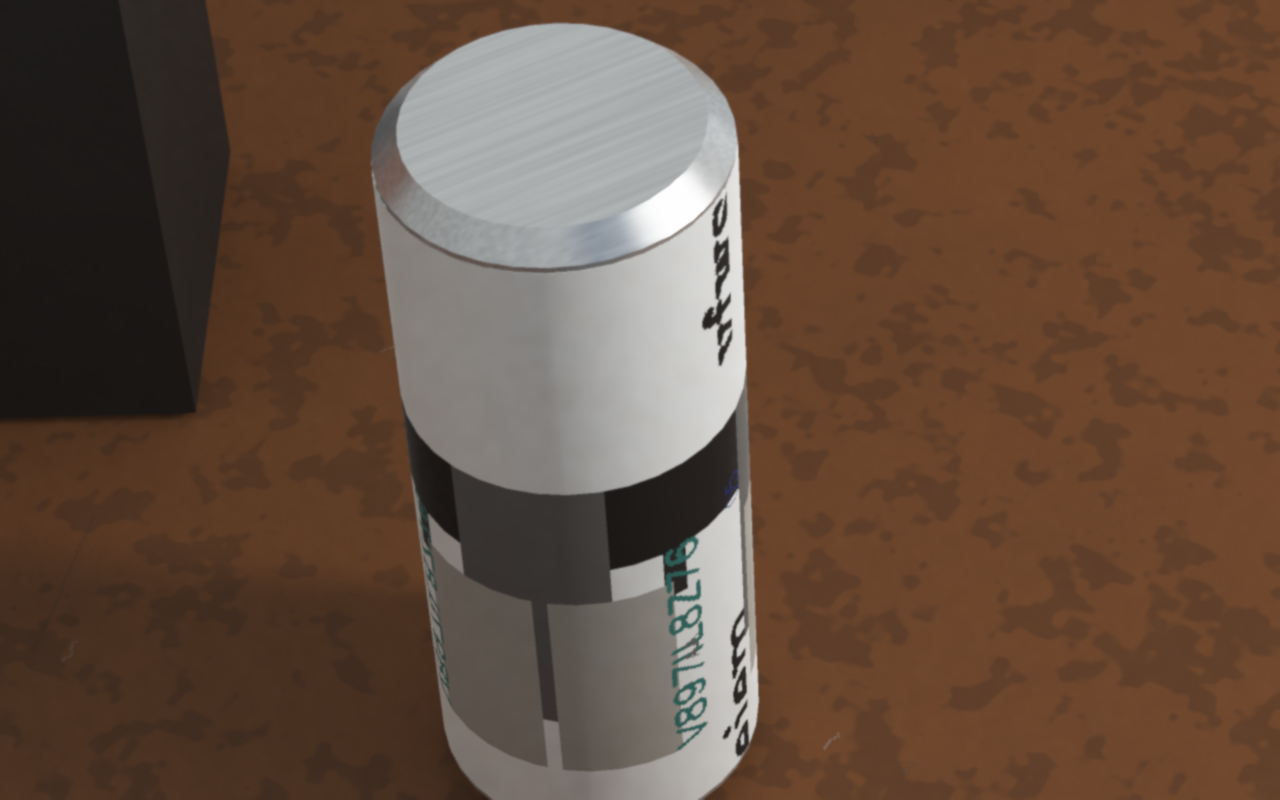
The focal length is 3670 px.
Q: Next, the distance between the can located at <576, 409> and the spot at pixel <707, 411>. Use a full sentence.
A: The real-world distance between the can located at <576, 409> and the spot at pixel <707, 411> is approximately 0.9in.
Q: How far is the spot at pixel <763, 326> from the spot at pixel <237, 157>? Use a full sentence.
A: The actual distance between the spot at pixel <763, 326> and the spot at pixel <237, 157> is close to 4.6in.
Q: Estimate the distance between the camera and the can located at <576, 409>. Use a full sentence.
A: The camera sees the can located at <576, 409> at a depth of 21.0in.
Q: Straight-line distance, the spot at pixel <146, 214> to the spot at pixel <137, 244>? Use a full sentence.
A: A straight line from the spot at pixel <146, 214> to the spot at pixel <137, 244> would be 0.3in long.
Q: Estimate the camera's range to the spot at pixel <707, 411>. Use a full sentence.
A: The distance from the camera to the spot at pixel <707, 411> is 21.5in.
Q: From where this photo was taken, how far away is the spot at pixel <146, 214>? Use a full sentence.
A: From where the picture was taken, the spot at pixel <146, 214> is about 25.3in away.
